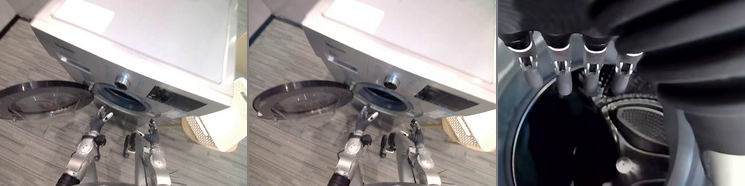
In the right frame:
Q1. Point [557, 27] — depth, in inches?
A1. ~3.1 inches

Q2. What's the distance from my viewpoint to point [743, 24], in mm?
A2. ~52 millimetres

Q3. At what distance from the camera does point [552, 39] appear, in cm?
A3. ~10.5 centimetres

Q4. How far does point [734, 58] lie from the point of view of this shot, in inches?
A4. ~2.2 inches

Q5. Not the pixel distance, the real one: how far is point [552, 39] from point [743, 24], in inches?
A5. ~3.5 inches

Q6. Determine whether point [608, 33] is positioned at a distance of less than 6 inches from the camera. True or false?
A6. true

